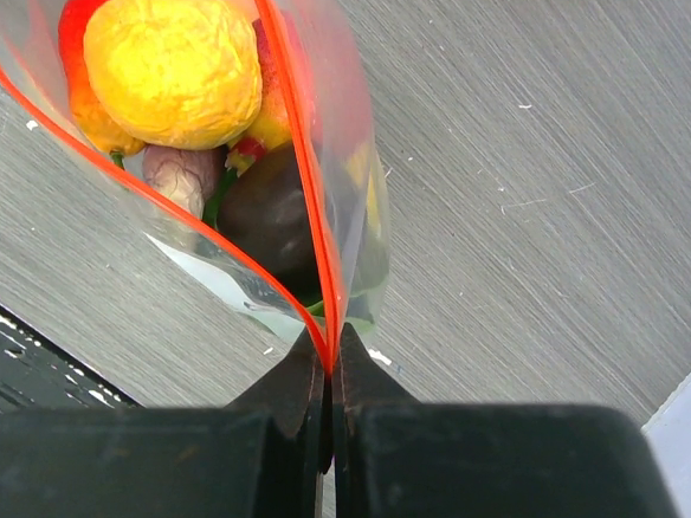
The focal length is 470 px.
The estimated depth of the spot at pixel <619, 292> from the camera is 44.9 centimetres.
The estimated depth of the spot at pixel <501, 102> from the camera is 39.5 centimetres.
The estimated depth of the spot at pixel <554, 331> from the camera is 43.7 centimetres.
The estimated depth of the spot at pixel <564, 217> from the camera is 42.4 centimetres.
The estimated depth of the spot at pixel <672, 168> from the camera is 44.4 centimetres.
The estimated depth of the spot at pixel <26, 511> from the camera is 2.9 centimetres.
